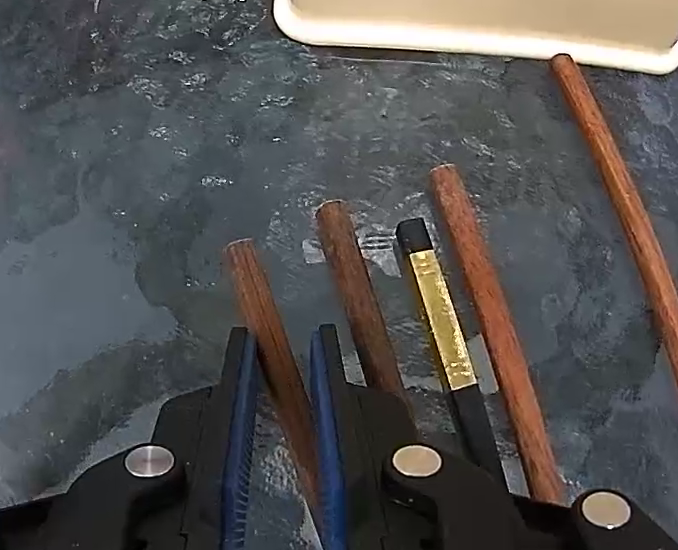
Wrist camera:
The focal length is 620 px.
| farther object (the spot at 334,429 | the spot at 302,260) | the spot at 302,260 |
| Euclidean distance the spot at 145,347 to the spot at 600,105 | 14.1 centimetres |
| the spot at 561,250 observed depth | 14.7 centimetres |
